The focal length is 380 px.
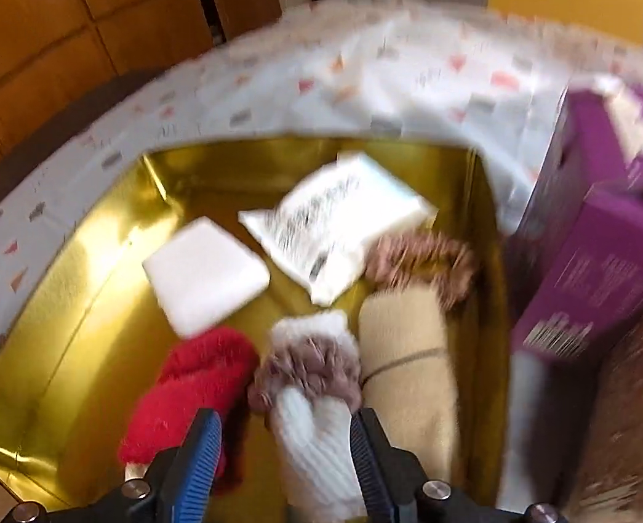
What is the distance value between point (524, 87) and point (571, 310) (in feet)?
1.266

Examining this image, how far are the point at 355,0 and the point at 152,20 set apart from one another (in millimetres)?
598

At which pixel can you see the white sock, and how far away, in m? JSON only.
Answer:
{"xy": [318, 465], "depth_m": 0.131}

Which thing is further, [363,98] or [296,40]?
[296,40]

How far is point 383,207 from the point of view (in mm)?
225

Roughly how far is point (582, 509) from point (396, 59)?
19.06 inches

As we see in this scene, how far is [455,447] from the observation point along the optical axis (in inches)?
5.19

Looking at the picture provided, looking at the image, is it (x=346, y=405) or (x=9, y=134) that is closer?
(x=346, y=405)

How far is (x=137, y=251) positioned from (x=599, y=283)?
0.317m

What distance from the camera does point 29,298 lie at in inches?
7.85

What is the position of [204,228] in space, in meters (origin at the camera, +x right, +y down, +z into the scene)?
(-0.076, -0.023, 0.240)

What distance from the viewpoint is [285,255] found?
8.59 inches

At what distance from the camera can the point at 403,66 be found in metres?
0.420

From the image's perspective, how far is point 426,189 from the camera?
0.275 m

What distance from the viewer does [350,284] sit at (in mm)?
218

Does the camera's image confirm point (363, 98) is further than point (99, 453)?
Yes

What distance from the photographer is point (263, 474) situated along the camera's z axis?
0.533ft

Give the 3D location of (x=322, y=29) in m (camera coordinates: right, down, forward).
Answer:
(0.014, -0.466, 0.657)
